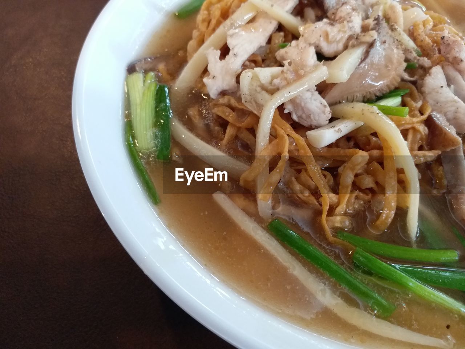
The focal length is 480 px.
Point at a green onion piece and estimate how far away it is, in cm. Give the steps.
Position in the image: (331, 268)
Opposite edges: (270, 223), (391, 313)
Span in the image = √((391 − 270)² + (313 − 223)²) = 151 px
True span ≈ 4.5 cm
Distance from the camera = focal length × true span / span in the image = 480 × 4.5 / 151 = 14.3 cm
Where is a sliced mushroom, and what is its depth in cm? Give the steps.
Position in the image: (372, 70)
Opposite edges: (331, 104), (396, 40)
Span in the image = √((396 − 331)² + (104 − 40)²) = 91 px
True span ≈ 3.0 cm
Distance from the camera = focal length × true span / span in the image = 480 × 3.0 / 91 = 15.8 cm
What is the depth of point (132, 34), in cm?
17.7
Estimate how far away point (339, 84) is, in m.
0.155
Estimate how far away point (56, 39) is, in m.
0.208
